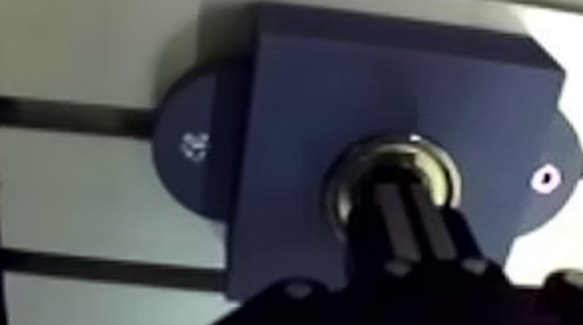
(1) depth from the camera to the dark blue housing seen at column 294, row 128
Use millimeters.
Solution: 177
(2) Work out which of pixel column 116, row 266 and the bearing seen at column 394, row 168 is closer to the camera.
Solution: bearing seen at column 394, row 168
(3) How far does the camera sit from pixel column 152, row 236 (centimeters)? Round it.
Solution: 22
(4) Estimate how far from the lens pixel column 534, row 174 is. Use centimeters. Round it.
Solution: 19
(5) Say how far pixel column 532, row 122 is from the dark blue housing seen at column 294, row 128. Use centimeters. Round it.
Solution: 6
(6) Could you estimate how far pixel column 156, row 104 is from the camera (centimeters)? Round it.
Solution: 20
